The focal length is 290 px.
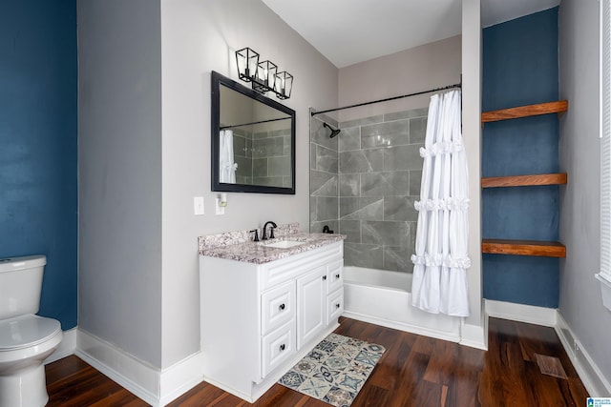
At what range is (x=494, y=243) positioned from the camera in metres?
2.55

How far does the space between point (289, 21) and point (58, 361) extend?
3351 millimetres

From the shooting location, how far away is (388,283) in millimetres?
3393

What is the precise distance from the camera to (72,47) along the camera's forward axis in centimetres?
222

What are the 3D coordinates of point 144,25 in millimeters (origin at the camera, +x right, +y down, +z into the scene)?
(-977, -1084, 1791)

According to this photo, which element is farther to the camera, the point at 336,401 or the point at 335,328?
the point at 335,328

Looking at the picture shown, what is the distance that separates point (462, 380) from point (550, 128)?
2.36 meters

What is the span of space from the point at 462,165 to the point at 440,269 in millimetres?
848

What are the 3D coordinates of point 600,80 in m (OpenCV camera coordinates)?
(1.62, -0.68, 1.62)

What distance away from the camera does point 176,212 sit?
5.83 feet

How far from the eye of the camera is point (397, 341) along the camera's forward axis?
2.38 m

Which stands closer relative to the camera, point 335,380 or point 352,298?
point 335,380

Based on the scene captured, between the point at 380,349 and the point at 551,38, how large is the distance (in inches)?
124

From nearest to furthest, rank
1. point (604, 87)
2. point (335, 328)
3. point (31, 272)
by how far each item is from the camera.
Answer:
point (604, 87), point (31, 272), point (335, 328)

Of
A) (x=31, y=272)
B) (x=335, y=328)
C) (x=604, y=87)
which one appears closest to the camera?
(x=604, y=87)

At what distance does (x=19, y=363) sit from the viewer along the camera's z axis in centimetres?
150

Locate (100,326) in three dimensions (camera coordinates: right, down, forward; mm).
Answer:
(-1456, 876, 2098)

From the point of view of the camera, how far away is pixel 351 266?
364 centimetres

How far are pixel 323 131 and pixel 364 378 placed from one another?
8.06ft

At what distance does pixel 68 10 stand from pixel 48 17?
0.17 meters

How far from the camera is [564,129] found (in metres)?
2.46

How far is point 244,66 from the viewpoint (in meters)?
2.26

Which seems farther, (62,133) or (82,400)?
(62,133)
